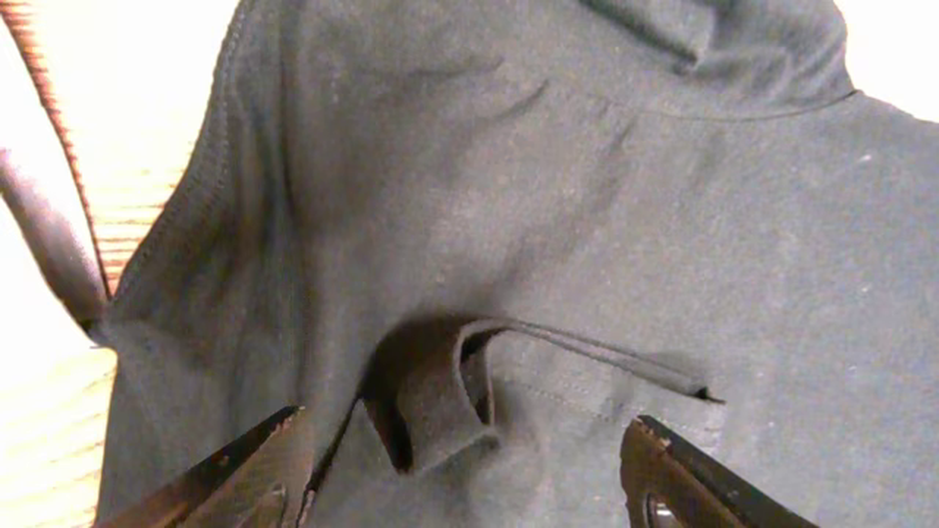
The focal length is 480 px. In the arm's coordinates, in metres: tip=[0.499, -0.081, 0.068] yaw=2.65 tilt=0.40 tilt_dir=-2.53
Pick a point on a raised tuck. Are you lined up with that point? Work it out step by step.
Raised tuck: at (433, 396)
Spot straight below the gripper: (429, 340)
Error right in the image ≈ 0.000 m
Error up in the image ≈ -0.015 m
Image right, in the arm's axes = (cos(yaw), sin(yaw)) = (cos(2.65), sin(2.65)) = (-0.882, 0.472)
Image up, in the arm's axes = (-sin(yaw), cos(yaw)) = (-0.472, -0.882)
Move = error right · image right + error up · image up = 0.000 · (-0.882, 0.472) + (-0.015) · (-0.472, -0.882) = (0.007, 0.013) m
Target = tip + move = (0.499, -0.081) + (0.007, 0.013) = (0.506, -0.068) m
Distance to move = √(0.007² + 0.013²) = 0.015 m
Lined up (within 0.02 m)? 0.015 < 0.02, so yes
